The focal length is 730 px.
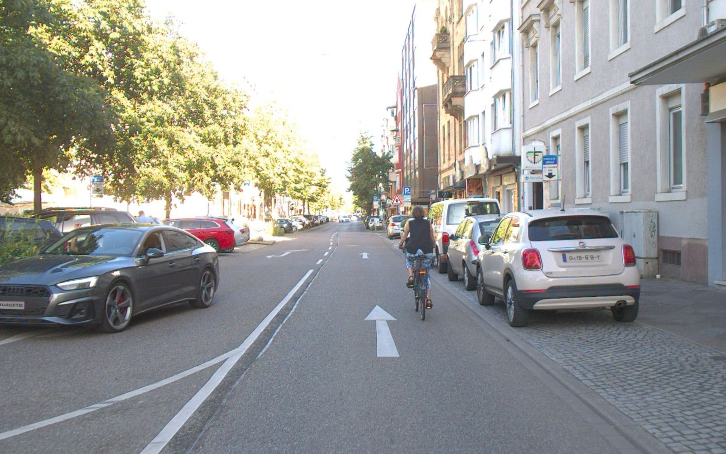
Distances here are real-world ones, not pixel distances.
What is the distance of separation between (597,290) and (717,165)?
5293mm

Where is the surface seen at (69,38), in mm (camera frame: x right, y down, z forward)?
(-8570, -5232, 21472)

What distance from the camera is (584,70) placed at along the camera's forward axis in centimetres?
2083

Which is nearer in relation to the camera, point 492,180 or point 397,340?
point 397,340

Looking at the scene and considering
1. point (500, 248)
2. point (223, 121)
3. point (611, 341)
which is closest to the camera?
point (611, 341)

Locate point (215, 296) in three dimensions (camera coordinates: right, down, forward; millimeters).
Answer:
(-2546, 1137, 12682)

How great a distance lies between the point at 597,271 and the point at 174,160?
1182 inches

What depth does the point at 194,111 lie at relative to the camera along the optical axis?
41.0 metres

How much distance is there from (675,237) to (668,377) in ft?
30.1

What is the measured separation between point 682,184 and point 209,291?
9.74 metres

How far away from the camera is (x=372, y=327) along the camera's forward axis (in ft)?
33.3

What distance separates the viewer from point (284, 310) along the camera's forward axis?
471 inches

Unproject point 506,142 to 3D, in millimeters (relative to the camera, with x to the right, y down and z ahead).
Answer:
(5935, -3352, 30065)

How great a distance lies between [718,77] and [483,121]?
78.4 feet

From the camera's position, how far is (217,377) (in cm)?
700

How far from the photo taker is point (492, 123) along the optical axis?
113 ft

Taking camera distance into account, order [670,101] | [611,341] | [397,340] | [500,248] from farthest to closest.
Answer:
[670,101] > [500,248] > [397,340] > [611,341]

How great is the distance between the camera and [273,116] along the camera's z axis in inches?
2490

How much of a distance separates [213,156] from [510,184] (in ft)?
52.9

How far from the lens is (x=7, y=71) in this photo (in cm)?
1449

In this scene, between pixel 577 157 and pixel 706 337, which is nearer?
pixel 706 337

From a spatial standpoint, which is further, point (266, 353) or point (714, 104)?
point (714, 104)

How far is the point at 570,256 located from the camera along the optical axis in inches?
382
